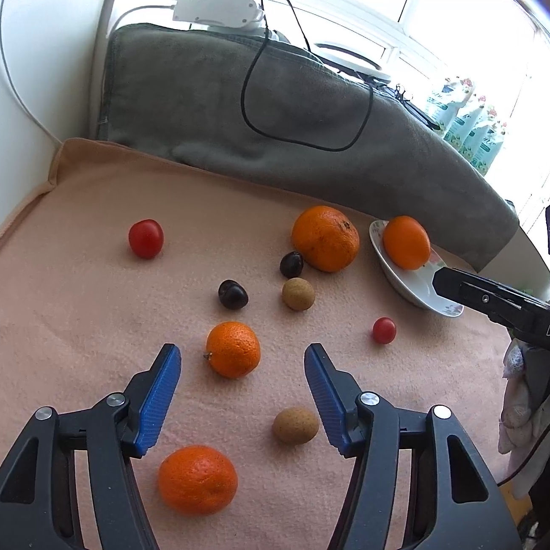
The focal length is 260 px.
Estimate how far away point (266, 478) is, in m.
0.122
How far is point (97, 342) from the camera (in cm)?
15.0
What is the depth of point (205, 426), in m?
0.137
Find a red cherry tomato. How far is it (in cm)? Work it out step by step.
Pixel: (145, 235)
Edges: (145, 219), (145, 259)
Apparent size = 259 − 219 = 40 px
True size ≈ 3.3 cm
Distance = focal length × true size / apparent size = 260 × 3.3 / 40 = 21.4 cm
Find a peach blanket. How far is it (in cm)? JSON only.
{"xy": [58, 314], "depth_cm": 15.2}
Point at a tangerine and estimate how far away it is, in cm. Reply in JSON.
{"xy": [197, 478], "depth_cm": 9.2}
